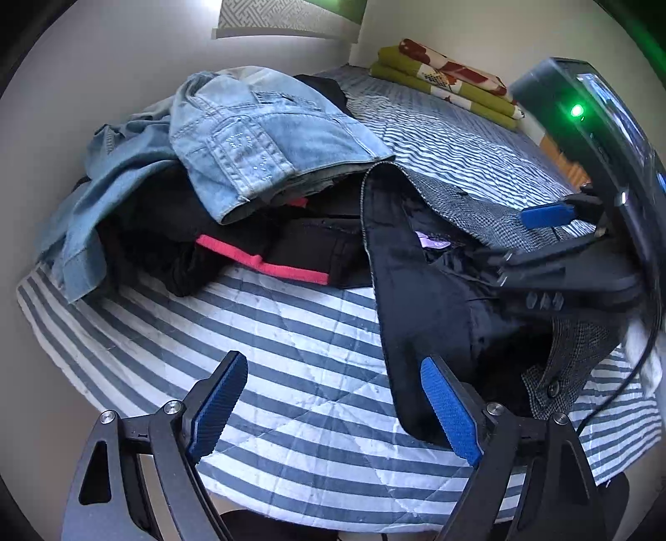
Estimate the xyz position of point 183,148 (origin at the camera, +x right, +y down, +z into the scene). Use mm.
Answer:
(-147, -133, 198)

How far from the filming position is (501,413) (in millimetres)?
62

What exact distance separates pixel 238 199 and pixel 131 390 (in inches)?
7.16

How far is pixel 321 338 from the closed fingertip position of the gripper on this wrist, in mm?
71

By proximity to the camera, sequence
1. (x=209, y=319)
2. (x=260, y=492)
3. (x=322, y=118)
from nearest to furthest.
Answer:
(x=260, y=492), (x=209, y=319), (x=322, y=118)

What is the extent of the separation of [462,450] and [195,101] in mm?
360

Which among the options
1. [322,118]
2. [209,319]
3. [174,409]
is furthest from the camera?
[322,118]

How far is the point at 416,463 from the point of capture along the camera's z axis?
0.149 meters

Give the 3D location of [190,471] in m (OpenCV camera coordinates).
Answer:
(-0.035, 0.046, 0.043)

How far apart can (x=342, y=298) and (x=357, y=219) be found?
0.082 m

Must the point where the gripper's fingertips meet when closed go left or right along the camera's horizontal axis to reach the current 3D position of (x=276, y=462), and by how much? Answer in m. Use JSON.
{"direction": "left", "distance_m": 0.038}

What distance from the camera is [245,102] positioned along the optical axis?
22.6 cm

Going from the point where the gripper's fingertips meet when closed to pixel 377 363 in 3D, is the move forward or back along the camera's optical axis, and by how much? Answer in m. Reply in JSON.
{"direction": "forward", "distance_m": 0.067}

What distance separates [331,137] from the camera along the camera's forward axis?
26.2 centimetres

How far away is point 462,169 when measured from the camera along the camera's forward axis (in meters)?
0.416

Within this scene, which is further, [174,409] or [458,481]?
[458,481]

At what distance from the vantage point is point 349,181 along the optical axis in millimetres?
283

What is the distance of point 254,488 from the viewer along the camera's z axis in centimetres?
12.7

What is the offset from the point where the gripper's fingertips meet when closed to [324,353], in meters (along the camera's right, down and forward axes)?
(-0.006, 0.019, 0.063)

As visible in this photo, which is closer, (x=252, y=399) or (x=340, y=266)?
(x=252, y=399)

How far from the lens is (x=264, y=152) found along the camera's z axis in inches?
8.27

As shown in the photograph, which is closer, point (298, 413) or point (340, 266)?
point (298, 413)

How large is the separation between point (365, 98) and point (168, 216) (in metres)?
0.731

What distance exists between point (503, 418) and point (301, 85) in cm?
43.3

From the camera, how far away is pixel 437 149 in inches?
17.94

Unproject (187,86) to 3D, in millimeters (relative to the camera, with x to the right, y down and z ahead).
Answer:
(-187, -254, 219)

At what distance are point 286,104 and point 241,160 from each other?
0.433 ft
